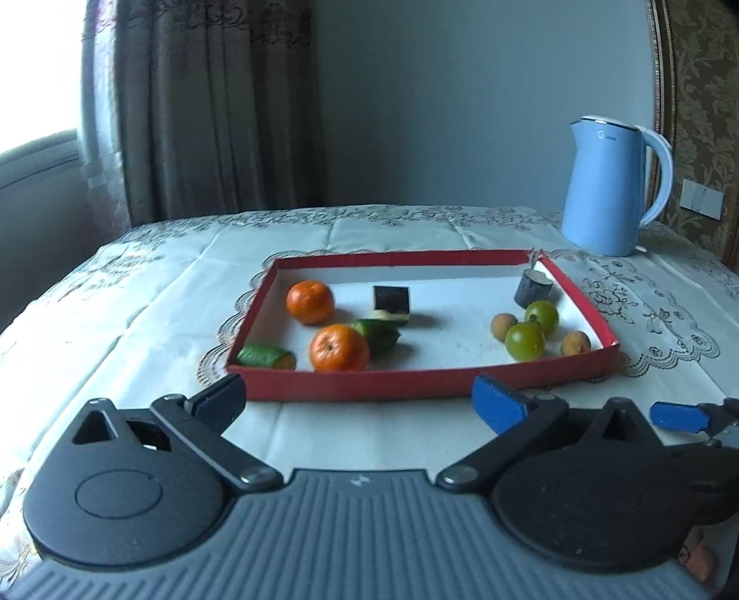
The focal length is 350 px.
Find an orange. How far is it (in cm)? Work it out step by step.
Pixel: (337, 346)
Edges: (309, 348), (368, 346)
Apparent span = √((368 − 309)² + (348 − 346)²) = 59 px
True span ≈ 4.2 cm
Distance from the camera = focal length × true span / apparent span = 350 × 4.2 / 59 = 24.9 cm
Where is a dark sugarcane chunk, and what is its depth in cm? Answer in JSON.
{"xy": [535, 286], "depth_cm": 31.3}
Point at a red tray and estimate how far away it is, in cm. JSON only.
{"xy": [447, 345], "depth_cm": 28.9}
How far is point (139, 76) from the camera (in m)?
0.557
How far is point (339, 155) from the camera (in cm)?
127.6
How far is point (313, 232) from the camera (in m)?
0.543
